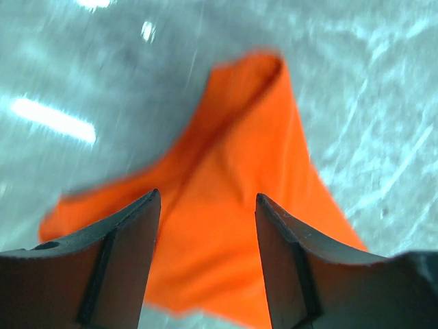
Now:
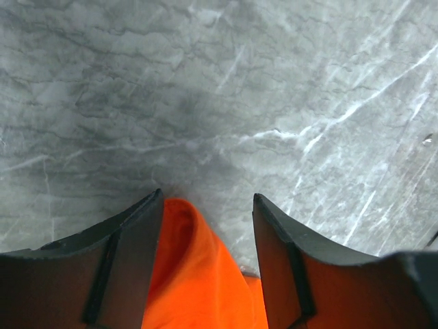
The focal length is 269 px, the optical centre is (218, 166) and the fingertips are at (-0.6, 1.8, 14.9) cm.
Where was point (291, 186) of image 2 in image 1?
[357, 87]
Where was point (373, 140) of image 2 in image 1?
[435, 68]
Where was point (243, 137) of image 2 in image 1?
[328, 27]
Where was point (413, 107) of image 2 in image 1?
out of view
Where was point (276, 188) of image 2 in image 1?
[345, 87]
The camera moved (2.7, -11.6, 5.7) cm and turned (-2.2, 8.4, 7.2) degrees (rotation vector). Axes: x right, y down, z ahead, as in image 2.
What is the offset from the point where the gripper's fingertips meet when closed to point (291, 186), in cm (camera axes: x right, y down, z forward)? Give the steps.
In image 1: (357, 87)
Lens distortion: small
Corrected for the turn = (357, 87) rotated by (2.2, -8.4, -7.2) degrees = (301, 67)
Shift in y = 67 - 186 = -119 px
Pixels from centre = 67 - 166 = -99 px
Depth = (focal length * move down - pixels from centre * move ahead) / shift = (269 * (-11.6) - (-99) * 5.7) / (-119) = (-3120.4 - (-564.3)) / (-119) = -2556.1 / (-119) = 21.5 cm
Right of the camera = (x - centre x) * depth / focal length = (291 - 218) * 21.5 / 269 = 5.8 cm
Down from the camera = (y - centre y) * depth / focal length = (186 - 166) * 21.5 / 269 = 1.6 cm
From the fingertips = (right, down, depth) - fingertips = (5.8, 1.6, 21.5) - (-0.6, 1.8, 14.9) = (6.4, -0.2, 6.6) cm
Is that point where the fingertips would close? no
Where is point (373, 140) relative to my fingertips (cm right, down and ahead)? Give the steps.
In image 1: (435, 68)
Lens distortion: small
Corrected for the turn = (435, 68) rotated by (2.2, -8.4, -7.2) degrees = (366, 44)
Shift in y = 44 - 140 = -96 px
Pixels from centre = 44 - 166 = -122 px
Depth = (focal length * move down - pixels from centre * move ahead) / shift = (269 * (-11.6) - (-122) * 5.7) / (-96) = (-3120.4 - (-695.4)) / (-96) = -2425 / (-96) = 25.3 cm
Right of the camera ≈ 14.8 cm
Down from the camera ≈ -2.4 cm
From the fingertips = (right, down, depth) - fingertips = (14.8, -2.4, 25.3) - (-0.6, 1.8, 14.9) = (15.4, -4.2, 10.4) cm
Is that point where the fingertips would close? no
